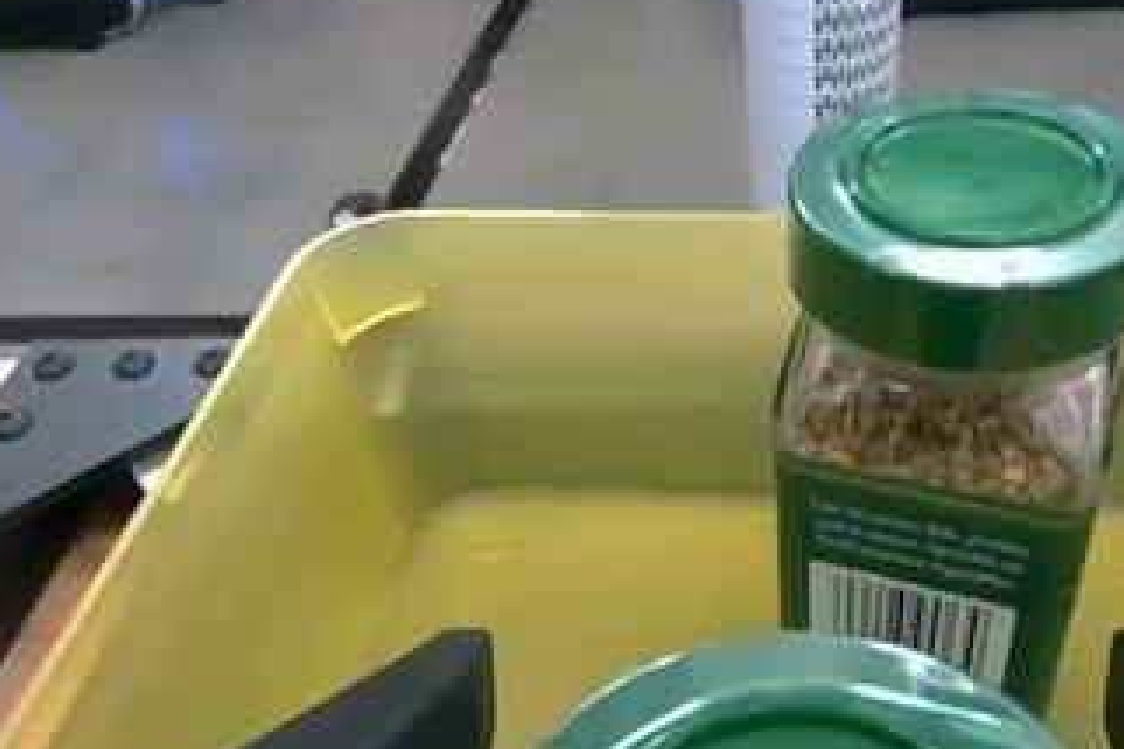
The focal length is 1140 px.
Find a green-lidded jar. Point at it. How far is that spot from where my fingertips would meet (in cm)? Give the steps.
Where the fingertips would meet: at (809, 675), depth ≈ 11.0 cm
Green-lidded jar: at (978, 201), depth ≈ 13.0 cm
Forward = object depth - fingertip depth = 13.0 - 11.0 = 2.0 cm
Right of the fingertips ≈ 2.1 cm
Down from the fingertips ≈ -5.1 cm
Distance = √(forward² + right² + down²) = √(2.0² + 2.1² + (-5.1)²) = 5.9 cm
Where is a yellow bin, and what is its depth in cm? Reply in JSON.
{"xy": [470, 453], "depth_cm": 24.4}
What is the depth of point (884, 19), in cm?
118.2
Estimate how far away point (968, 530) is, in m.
0.145
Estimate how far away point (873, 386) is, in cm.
13.8
